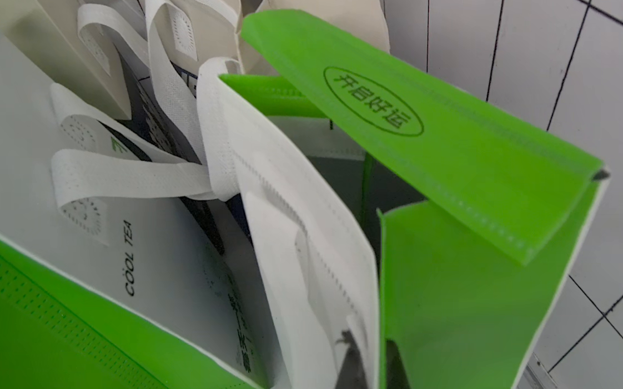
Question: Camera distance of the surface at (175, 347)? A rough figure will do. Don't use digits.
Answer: Two hundred sixty millimetres

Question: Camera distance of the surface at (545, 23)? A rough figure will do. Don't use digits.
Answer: One hundred eighty-eight millimetres

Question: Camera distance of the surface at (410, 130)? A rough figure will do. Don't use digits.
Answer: Ninety-six millimetres

